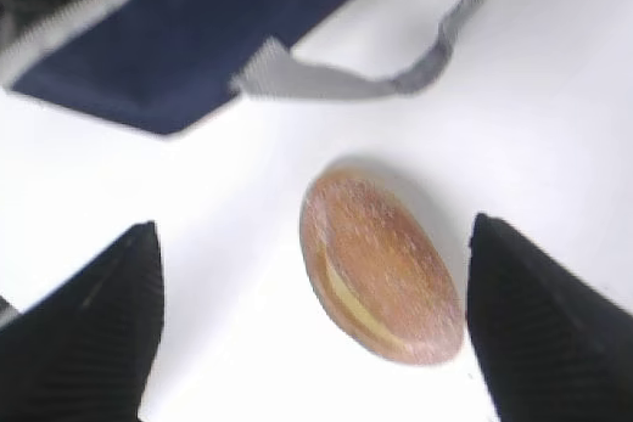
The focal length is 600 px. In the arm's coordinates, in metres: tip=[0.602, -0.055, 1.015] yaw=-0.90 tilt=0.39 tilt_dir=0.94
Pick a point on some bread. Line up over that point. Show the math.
Bread: pixel (380, 266)
Going straight down, the gripper lands at: (348, 160)
Gap right in the image ~ 0.018 m
Gap up in the image ~ -0.047 m
Image right, in the arm's axes = (cos(yaw), sin(yaw)) = (cos(-0.90), sin(-0.90)) = (0.622, -0.783)
Image up, in the arm's axes = (-sin(yaw), cos(yaw)) = (0.783, 0.622)
Move = gap right * image right + gap up * image up = 0.018 * (0.622, -0.783) + (-0.047) * (0.783, 0.622) = (-0.026, -0.043) m
Target = tip + move = (0.602, -0.055) + (-0.026, -0.043) = (0.576, -0.098) m
Distance to move = sqrt((-0.026)**2 + (-0.043)**2) = 0.050 m
Lined up before the move (within 0.02 m)? 0.050 >= 0.02, so no
